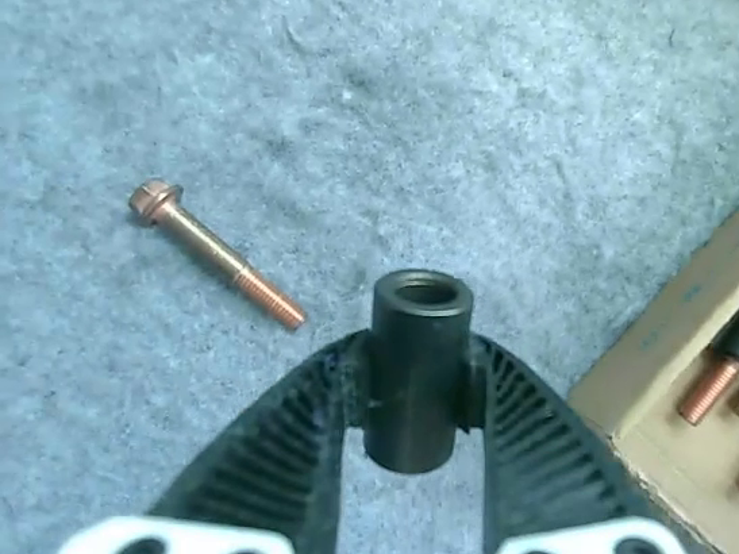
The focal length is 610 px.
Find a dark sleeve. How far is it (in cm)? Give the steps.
Position in the image: (419, 384)
Edge pixels: (408, 474), (427, 270)
Size in the image = √((427 - 408)² + (474 - 270)²) = 205 px
Physical size ≈ 4.0 cm
Distance = focal length × physical size / size in the image = 610 × 4.0 / 205 = 11.9 cm
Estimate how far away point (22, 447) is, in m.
0.218
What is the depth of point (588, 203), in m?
0.246
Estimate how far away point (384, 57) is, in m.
0.238
